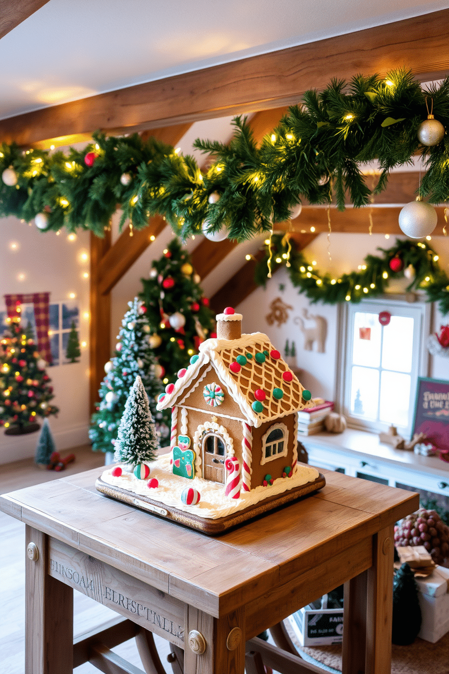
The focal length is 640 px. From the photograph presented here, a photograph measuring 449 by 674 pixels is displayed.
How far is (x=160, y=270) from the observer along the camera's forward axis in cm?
506

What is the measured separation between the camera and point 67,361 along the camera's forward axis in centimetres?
580

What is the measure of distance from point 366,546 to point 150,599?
68 centimetres

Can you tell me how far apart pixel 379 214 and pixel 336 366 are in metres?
1.46

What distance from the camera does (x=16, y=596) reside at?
3.45m

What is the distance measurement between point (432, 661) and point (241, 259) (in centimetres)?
425

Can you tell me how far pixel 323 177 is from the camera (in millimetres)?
2334

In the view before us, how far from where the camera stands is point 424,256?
495 cm

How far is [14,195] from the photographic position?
4.20 m

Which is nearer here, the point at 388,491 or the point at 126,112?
the point at 388,491

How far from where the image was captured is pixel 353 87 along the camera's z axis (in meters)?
2.14

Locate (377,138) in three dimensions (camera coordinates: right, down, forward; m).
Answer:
(0.51, -0.66, 2.11)

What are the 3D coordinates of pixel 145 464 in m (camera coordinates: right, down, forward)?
(-0.25, 0.40, 2.01)

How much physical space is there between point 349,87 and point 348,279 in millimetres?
3087

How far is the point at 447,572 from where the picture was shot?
291 centimetres

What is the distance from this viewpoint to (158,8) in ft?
7.51

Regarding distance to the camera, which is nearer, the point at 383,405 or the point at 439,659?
the point at 439,659

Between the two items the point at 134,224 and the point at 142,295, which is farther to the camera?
the point at 142,295

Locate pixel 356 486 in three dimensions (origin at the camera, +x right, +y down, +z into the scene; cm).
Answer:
(44, 50, 212)

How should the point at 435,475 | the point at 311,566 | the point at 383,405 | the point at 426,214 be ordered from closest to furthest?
the point at 311,566 → the point at 426,214 → the point at 435,475 → the point at 383,405

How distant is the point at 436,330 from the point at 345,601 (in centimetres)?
345

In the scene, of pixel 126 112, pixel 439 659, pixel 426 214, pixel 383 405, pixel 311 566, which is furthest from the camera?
pixel 383 405

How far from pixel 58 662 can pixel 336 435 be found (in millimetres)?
3732
